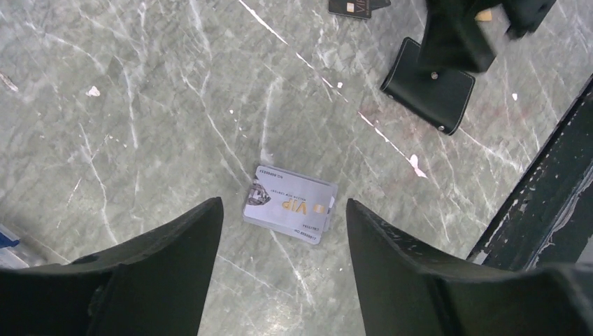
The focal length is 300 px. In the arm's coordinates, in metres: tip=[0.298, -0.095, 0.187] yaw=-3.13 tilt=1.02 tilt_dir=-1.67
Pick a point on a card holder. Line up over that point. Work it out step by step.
Card holder: at (433, 94)
Going straight down, the gripper lands at: (261, 205)
Gap right in the image ≈ 0.198 m
Gap up in the image ≈ 0.132 m
Image right, in the arm's axes = (cos(yaw), sin(yaw)) = (cos(-3.13), sin(-3.13)) = (-1.000, -0.012)
Image up, in the arm's axes = (-sin(yaw), cos(yaw)) = (0.012, -1.000)
Move = gap right × image right + gap up × image up = 0.198 × (-1.000, -0.012) + 0.132 × (0.012, -1.000) = (-0.196, -0.134) m
Goal = tip + move = (0.298, -0.095) + (-0.196, -0.134) = (0.102, -0.229) m
Distance to move = √((-0.196)² + (-0.134)²) = 0.237 m
Already lined up (within 0.02 m)? 0.237 ≥ 0.02, so no
